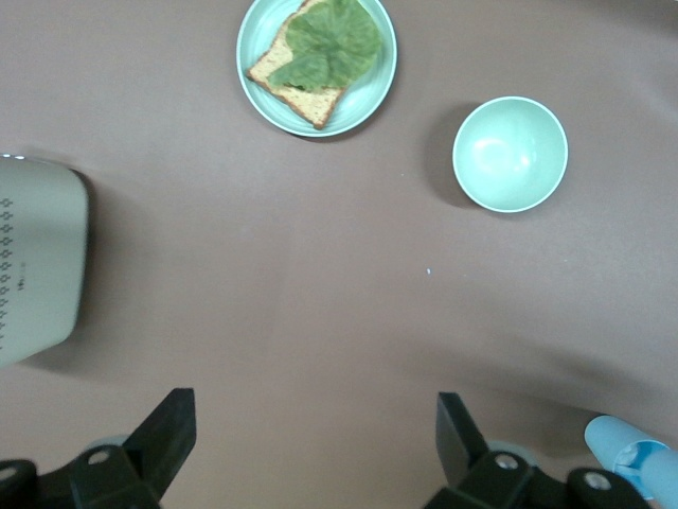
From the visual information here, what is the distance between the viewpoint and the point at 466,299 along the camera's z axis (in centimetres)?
55.7

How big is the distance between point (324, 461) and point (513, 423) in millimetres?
273

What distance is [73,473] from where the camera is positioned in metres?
0.102

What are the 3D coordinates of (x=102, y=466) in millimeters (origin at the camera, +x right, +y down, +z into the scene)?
(-61, 53, 104)

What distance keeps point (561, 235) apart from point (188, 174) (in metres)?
0.507

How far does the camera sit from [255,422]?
58.7 centimetres

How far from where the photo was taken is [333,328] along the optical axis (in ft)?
1.861

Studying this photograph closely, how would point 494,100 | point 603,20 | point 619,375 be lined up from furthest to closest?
point 619,375 > point 603,20 > point 494,100

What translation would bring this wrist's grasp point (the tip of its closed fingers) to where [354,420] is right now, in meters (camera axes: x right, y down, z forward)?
(0.027, 0.166, 0.417)

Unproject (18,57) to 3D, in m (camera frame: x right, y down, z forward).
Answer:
(-0.429, -0.266, 0.541)

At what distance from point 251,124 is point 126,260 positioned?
0.837ft

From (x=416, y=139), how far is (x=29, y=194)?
45.9cm

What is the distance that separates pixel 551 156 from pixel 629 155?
0.124 meters

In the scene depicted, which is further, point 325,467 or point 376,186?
point 325,467

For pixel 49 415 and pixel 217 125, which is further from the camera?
pixel 49 415

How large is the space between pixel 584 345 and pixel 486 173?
272mm

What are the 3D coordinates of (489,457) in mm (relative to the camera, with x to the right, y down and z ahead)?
(39, 52, 108)

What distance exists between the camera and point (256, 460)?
0.593 meters

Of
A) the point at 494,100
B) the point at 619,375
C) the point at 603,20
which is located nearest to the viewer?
the point at 494,100

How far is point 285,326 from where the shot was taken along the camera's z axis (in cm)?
56.9

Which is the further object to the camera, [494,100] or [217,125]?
[217,125]

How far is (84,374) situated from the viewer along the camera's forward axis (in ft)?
1.927

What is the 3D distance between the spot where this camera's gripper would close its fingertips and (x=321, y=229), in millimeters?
402

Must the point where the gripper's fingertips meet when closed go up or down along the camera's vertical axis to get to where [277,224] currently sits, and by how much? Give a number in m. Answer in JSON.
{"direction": "up", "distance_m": 0.109}

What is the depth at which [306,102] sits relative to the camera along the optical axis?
0.512 meters

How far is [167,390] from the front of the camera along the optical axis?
58.6 cm

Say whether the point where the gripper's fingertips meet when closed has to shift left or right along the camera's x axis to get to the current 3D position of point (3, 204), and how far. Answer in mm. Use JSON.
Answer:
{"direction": "left", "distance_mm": 335}
